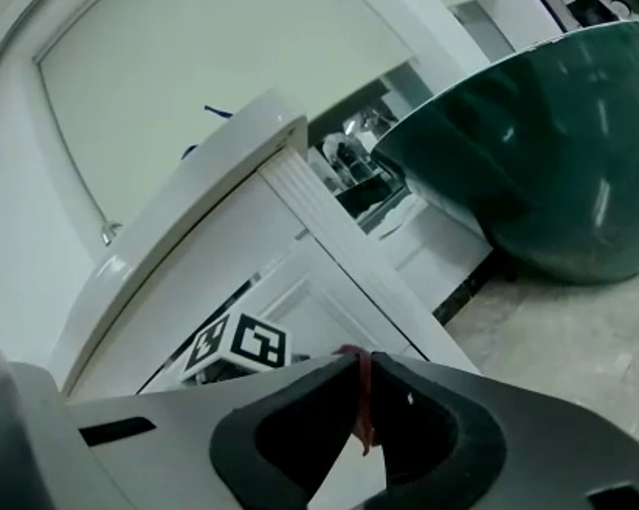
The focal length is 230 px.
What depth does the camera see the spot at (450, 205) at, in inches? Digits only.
17.5
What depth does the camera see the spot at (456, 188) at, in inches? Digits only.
14.8
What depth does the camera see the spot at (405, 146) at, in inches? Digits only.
13.5
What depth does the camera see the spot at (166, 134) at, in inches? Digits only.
33.3
